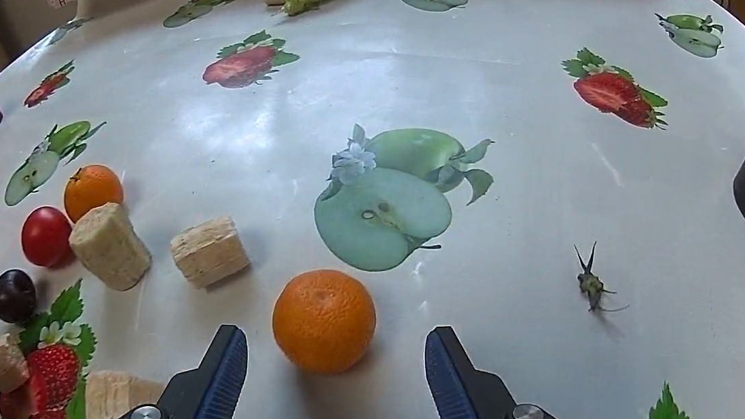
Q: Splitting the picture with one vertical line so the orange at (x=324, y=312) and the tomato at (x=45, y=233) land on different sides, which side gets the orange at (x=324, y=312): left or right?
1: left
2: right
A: 2
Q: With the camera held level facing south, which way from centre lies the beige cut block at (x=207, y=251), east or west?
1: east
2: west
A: 1
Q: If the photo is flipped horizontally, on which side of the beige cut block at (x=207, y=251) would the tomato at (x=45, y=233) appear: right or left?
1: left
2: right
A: 2
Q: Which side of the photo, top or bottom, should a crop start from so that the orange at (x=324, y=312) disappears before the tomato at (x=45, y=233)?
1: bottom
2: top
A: 1
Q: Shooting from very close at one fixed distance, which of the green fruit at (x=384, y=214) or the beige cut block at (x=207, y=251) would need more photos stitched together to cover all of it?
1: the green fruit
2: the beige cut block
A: 1
